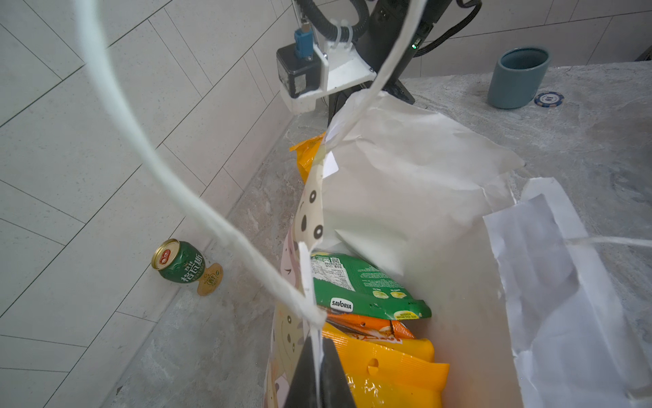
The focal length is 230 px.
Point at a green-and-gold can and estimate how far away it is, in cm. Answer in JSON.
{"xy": [177, 259], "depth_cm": 37.3}
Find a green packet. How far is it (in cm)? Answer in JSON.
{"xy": [354, 288], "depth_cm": 24.4}
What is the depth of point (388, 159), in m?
0.20
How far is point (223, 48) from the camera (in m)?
0.49
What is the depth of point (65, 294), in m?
0.35
